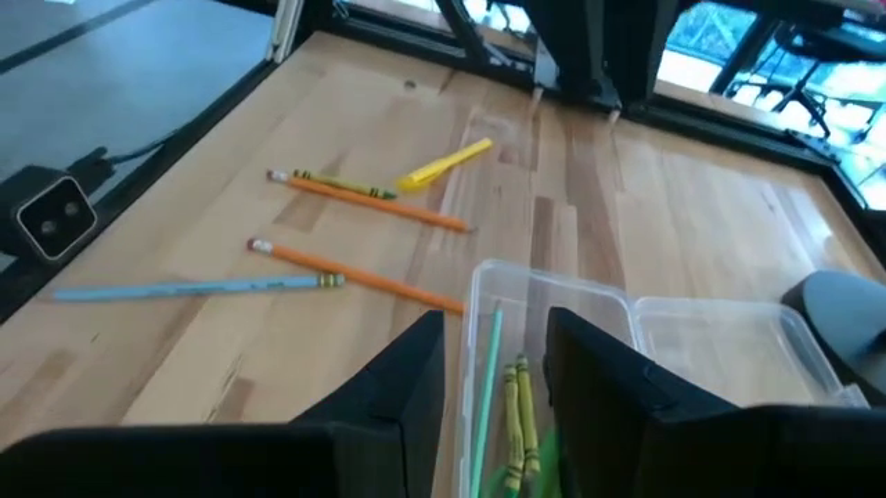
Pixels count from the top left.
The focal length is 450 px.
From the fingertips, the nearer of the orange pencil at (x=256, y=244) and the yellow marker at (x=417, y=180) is the orange pencil.
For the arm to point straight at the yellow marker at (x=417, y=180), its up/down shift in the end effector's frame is 3.1 cm down.
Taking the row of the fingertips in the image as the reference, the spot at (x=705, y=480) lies below it.
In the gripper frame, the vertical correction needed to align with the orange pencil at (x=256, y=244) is 5.7 cm down.
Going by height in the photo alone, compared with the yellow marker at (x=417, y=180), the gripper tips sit lower.
